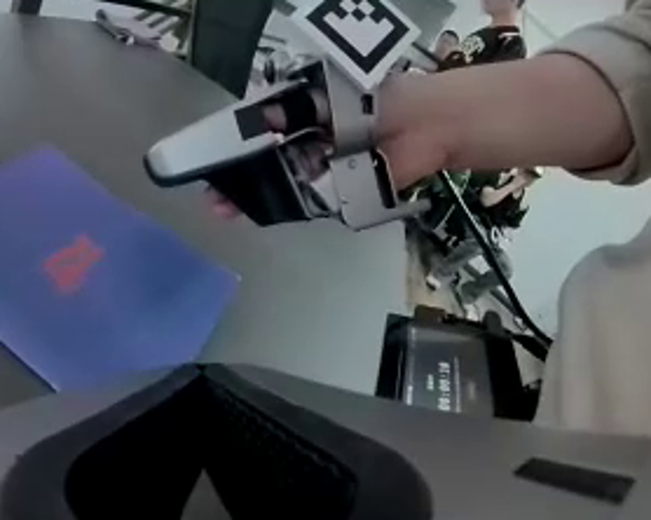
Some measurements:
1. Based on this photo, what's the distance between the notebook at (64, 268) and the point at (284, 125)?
Around 17.6 centimeters, point to point.
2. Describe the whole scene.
A person's arm reaches over a grey table with a metal and black handheld device around the hand. A flat blue item with a red mark lies on the table to the left, and a small black screen showing digits is lower down. Other people and some equipment are blurry in the background.
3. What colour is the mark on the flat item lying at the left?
Red
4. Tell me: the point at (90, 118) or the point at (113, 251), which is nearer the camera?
Going with the point at (113, 251).
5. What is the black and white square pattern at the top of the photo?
A printed visual marker
